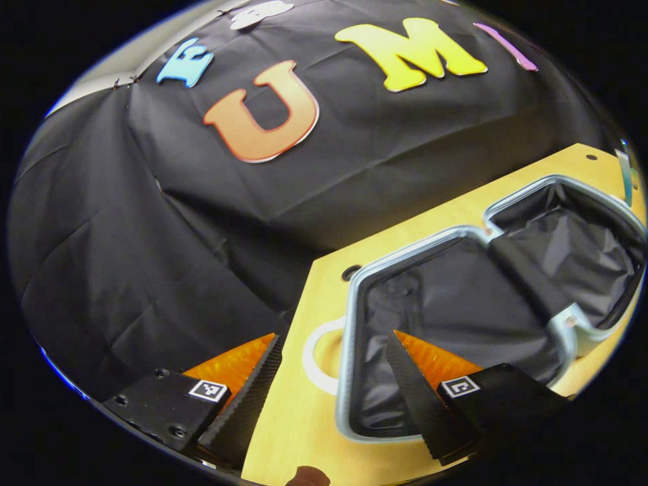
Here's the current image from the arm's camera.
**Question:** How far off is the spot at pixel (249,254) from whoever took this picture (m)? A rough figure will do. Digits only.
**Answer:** 0.66

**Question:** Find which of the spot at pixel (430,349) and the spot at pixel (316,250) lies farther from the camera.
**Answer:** spot at pixel (316,250)

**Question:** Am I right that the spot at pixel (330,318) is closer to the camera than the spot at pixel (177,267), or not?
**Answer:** yes

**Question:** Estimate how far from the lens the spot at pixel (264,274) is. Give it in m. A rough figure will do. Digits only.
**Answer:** 0.69

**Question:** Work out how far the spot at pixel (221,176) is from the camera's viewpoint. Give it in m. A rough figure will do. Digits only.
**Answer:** 0.54

